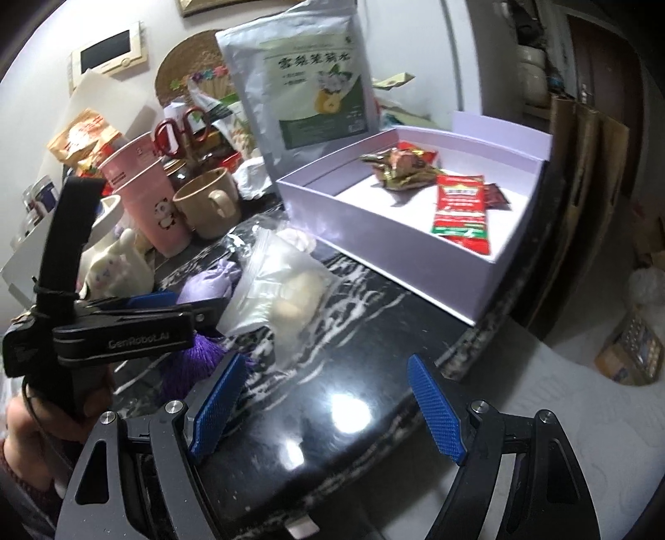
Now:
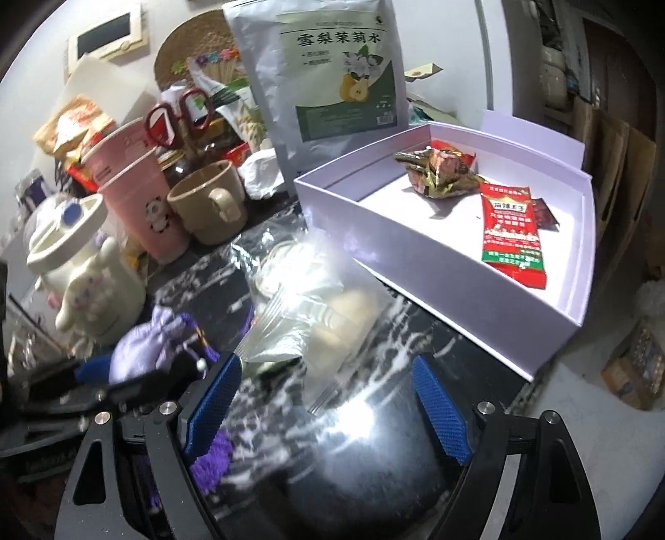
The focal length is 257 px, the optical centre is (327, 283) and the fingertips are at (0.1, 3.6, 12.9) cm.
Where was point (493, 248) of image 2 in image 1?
[441, 224]
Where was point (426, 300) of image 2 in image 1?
[380, 265]
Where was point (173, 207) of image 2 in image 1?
[178, 206]
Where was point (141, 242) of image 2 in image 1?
[149, 239]
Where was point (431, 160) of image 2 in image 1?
[390, 158]
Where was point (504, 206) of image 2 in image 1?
[456, 192]
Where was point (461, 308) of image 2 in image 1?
[412, 271]
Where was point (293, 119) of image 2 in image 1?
[277, 131]
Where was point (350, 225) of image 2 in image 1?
[320, 214]
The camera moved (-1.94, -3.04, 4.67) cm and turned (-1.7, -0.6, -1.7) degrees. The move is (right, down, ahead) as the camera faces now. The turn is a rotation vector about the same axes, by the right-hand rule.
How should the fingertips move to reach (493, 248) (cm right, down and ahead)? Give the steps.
Same point in image 1: (441, 224)
Lens distortion: too large to triangulate
Depth by eye ≈ 16.7 cm
Right of the camera ≈ 12.8 cm
Down from the camera ≈ -2.7 cm
Offset = (right, down, depth) − fingertips = (12.8, -2.7, 16.7) − (0.1, 3.6, 12.9) = (12.7, -6.3, 3.8) cm
Would closing now pinch that exact spot? no
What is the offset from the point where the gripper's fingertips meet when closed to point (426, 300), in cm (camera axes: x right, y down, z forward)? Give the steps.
Same point in image 1: (380, 265)
Lens distortion: too large to triangulate
Depth by eye ≈ 15.8 cm
Right of the camera ≈ 6.5 cm
Down from the camera ≈ 1.1 cm
Offset = (right, down, depth) − fingertips = (6.5, 1.1, 15.8) − (0.1, 3.6, 12.9) = (6.4, -2.5, 2.9) cm
Would closing now pinch that exact spot? no
